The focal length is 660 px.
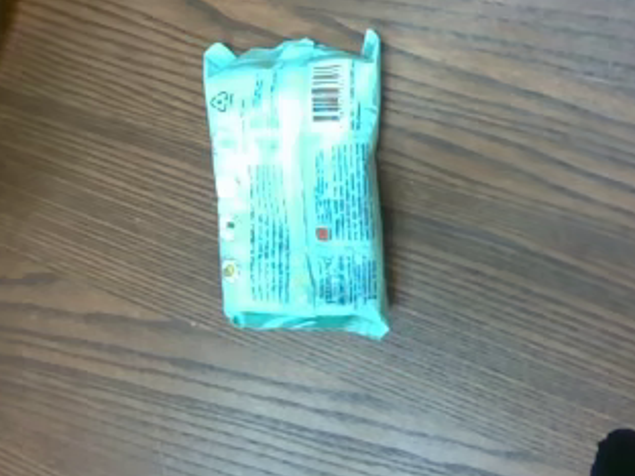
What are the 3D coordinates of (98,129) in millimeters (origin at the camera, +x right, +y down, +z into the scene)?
(-111, -55, 325)

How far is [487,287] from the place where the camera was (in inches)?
11.51

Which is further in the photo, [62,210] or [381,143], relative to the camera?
[62,210]

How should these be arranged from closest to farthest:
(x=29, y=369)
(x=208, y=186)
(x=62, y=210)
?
(x=208, y=186) < (x=62, y=210) < (x=29, y=369)

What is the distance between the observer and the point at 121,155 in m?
0.33

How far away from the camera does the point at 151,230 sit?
33.0cm

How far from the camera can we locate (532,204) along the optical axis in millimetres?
280

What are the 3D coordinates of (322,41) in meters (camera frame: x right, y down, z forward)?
(0.002, -0.086, 0.287)

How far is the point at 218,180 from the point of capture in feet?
0.95

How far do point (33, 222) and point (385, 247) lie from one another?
0.19 meters

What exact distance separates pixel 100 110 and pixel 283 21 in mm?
105

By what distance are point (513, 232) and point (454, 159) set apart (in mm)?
40

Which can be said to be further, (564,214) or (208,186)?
(208,186)

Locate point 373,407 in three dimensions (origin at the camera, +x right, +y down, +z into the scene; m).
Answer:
(0.026, 0.081, 0.319)

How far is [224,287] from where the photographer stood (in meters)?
0.30

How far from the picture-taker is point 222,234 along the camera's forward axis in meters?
0.29

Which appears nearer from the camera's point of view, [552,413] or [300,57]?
[300,57]

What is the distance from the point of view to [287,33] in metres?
0.29

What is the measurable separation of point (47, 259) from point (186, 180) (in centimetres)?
9.7

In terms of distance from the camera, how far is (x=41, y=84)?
328mm

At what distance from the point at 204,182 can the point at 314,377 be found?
10.9cm

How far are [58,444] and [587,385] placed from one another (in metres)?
0.28

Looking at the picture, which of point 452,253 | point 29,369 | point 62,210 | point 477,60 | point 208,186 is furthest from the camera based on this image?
point 29,369
